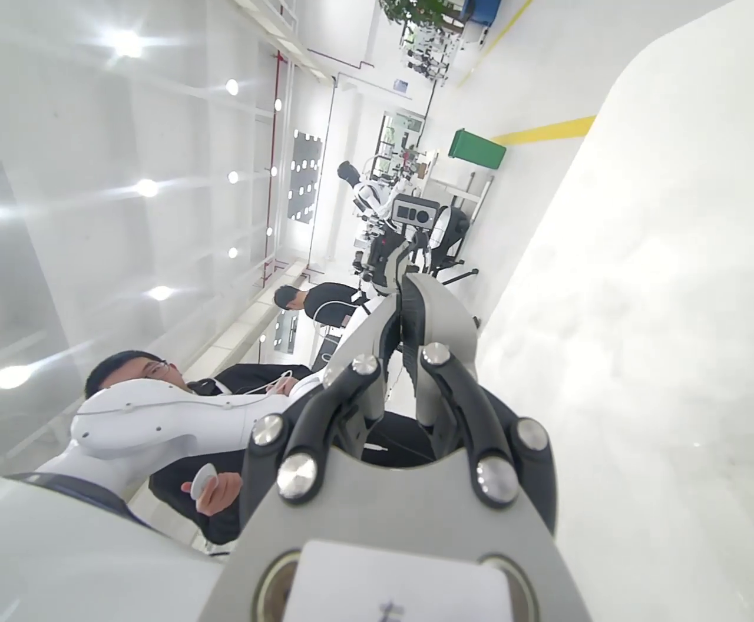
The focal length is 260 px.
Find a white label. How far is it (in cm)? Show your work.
Location: (407, 581)
Edge pixels: (294, 581), (508, 581)
Size in pixels = 508 - 294 = 214 px
Actual size: about 3.6 cm
Distance = focal length * actual size / size in pixels = 260 * 3.6 / 214 = 4.4 cm
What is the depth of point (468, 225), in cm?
281.4
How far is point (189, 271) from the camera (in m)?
4.925
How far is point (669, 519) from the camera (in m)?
0.204
